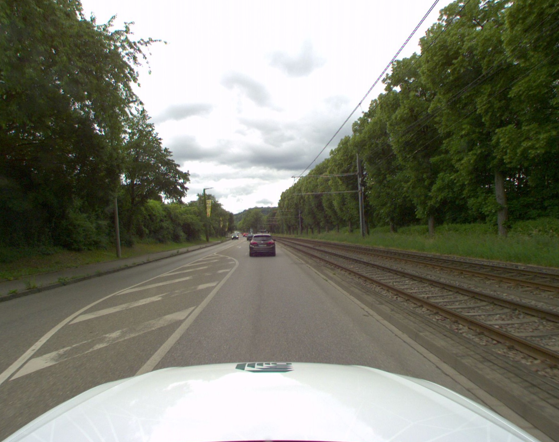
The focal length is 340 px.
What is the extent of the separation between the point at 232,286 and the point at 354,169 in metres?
34.5

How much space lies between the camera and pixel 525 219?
20.2 m

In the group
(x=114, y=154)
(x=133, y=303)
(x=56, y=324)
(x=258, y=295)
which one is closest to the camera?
(x=56, y=324)

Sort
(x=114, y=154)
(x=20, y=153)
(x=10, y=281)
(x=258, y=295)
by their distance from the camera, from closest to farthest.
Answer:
1. (x=258, y=295)
2. (x=10, y=281)
3. (x=114, y=154)
4. (x=20, y=153)

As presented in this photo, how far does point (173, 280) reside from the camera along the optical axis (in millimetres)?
11586

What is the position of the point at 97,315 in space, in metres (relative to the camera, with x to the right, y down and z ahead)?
(-3.68, 1.87, 6.64)

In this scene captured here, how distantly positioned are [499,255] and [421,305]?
8981mm

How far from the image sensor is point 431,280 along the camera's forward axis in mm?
10235

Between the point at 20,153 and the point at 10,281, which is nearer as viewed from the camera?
the point at 10,281

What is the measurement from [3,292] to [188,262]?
10.4 metres

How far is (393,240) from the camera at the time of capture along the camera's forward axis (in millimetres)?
27339

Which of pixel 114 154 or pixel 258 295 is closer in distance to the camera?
pixel 258 295

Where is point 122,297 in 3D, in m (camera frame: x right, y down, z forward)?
(-4.16, 1.98, 8.73)

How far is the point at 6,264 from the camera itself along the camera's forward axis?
48.2 ft

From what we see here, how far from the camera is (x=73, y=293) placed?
9870 millimetres

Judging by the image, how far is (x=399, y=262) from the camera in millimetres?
16607

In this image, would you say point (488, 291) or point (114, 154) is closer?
point (488, 291)

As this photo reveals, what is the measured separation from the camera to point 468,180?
2265 centimetres

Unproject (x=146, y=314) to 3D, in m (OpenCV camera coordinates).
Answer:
(-2.60, 1.80, 6.46)

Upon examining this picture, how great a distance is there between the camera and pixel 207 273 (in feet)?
43.6

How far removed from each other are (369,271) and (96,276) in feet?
38.6

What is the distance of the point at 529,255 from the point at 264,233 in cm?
1502

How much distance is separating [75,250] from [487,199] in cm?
2635
